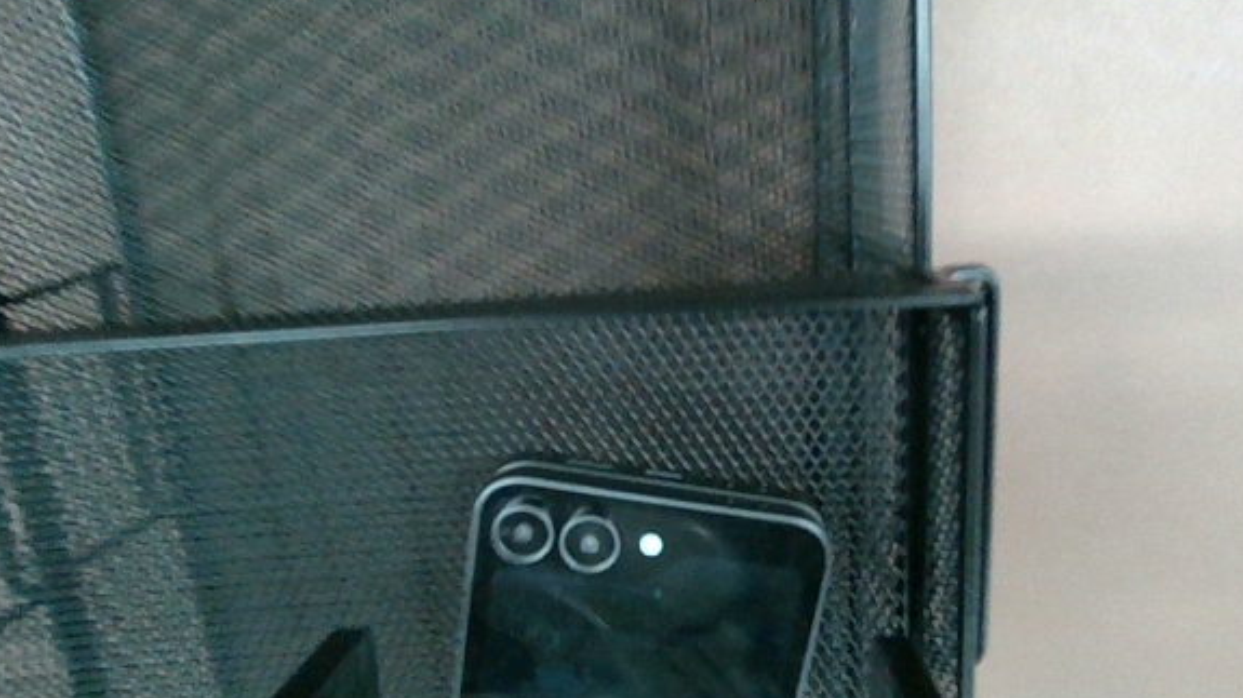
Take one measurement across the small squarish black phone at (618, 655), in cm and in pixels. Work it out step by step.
Physical size: about 7.5 cm
Endpoints: (466, 635), (802, 680)
Size in the image = sqrt((802 - 466)^2 + (680 - 635)^2) = 339 px
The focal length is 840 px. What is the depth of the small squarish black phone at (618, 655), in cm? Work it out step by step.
Depth = focal length * physical size / size in the image = 840 * 7.5 / 339 = 18.6 cm
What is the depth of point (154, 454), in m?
0.29
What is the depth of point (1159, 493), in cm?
32.0
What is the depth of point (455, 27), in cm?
27.0
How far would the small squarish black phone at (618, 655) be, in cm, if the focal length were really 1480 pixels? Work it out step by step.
Depth = focal length * physical size / size in the image = 1480 * 7.5 / 339 = 32.7 cm
